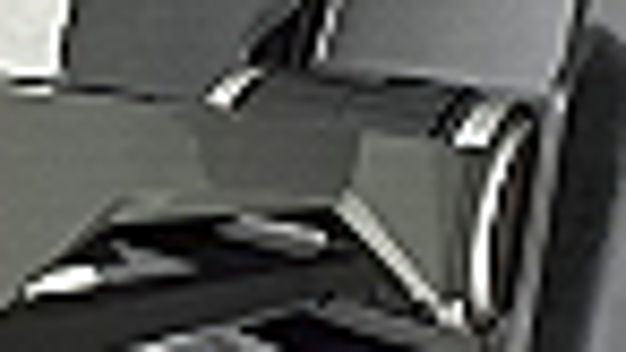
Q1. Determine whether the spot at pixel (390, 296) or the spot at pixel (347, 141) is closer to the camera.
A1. the spot at pixel (347, 141)

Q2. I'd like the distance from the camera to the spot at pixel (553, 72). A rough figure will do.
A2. approximately 45 centimetres

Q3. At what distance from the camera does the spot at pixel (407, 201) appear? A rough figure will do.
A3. approximately 32 centimetres

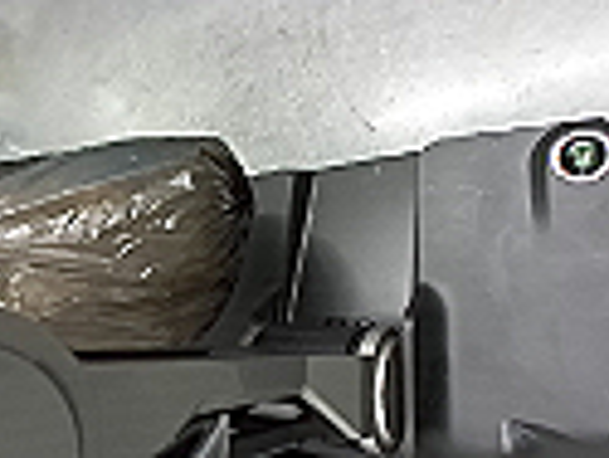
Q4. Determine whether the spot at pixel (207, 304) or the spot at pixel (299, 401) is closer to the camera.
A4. the spot at pixel (299, 401)

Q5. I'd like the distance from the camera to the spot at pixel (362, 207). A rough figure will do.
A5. approximately 63 centimetres

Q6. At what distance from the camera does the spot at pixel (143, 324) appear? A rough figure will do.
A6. approximately 43 centimetres

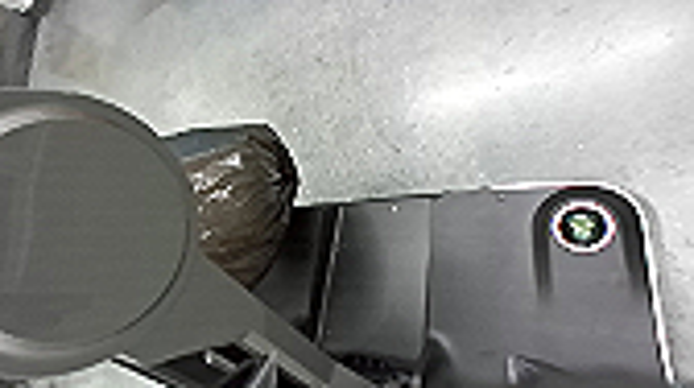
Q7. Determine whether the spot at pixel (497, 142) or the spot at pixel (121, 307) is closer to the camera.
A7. the spot at pixel (121, 307)

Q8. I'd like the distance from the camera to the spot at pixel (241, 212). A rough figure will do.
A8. approximately 45 centimetres

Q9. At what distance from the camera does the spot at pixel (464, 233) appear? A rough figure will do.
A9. approximately 47 centimetres

